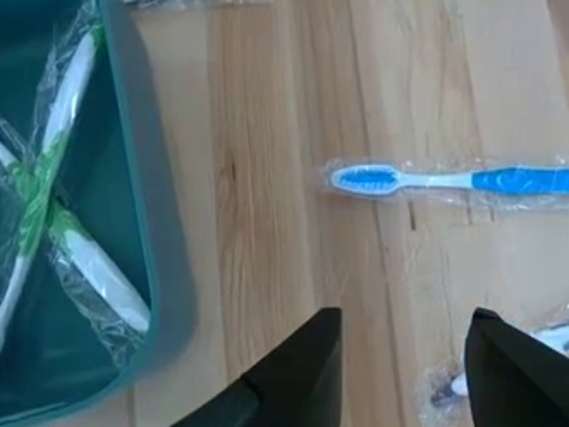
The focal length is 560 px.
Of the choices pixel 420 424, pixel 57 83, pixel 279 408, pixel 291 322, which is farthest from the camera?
pixel 57 83

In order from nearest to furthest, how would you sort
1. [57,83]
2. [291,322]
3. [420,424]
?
[420,424]
[291,322]
[57,83]

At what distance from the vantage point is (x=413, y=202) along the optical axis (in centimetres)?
25.9

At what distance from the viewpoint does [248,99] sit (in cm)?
28.7

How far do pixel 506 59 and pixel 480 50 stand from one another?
0.044 feet

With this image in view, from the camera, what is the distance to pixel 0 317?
267 mm

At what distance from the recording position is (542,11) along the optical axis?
26.9cm

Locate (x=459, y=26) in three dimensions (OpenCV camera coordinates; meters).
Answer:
(0.088, -0.094, 0.275)

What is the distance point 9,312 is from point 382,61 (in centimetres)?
21.2

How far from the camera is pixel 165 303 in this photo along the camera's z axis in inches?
8.35

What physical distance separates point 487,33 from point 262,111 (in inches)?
4.68

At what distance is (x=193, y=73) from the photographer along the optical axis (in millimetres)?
296

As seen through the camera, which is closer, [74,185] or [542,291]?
[542,291]

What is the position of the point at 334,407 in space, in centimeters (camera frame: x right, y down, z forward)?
(0.8, 3.1, 8.8)

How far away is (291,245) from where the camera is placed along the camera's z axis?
0.871 ft

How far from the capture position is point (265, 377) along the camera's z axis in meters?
0.075

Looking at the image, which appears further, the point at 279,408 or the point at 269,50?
the point at 269,50

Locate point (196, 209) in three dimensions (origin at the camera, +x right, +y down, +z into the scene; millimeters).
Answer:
(-41, -2, 278)

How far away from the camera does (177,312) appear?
0.778ft

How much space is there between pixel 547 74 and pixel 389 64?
0.077 m

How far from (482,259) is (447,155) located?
0.052 metres

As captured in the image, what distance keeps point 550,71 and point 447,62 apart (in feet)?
0.165

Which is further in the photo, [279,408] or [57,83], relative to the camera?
[57,83]
